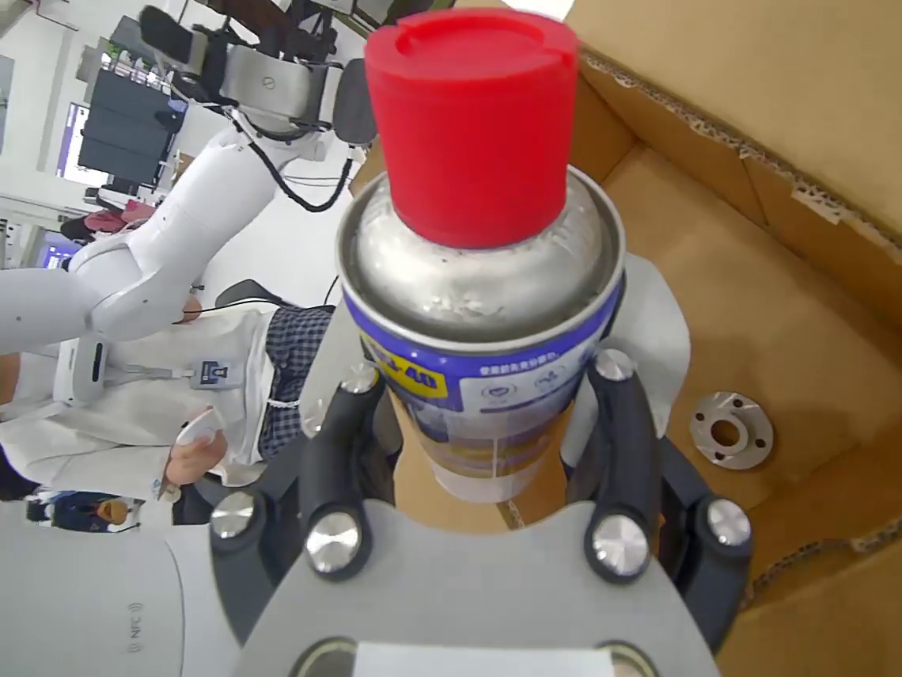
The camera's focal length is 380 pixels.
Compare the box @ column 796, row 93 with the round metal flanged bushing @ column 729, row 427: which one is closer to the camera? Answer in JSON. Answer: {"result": "box"}
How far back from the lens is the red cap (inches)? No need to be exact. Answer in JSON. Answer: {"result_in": 2}
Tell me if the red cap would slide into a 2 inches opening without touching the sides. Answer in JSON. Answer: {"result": true}
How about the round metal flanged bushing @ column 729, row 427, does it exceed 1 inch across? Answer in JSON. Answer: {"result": true}
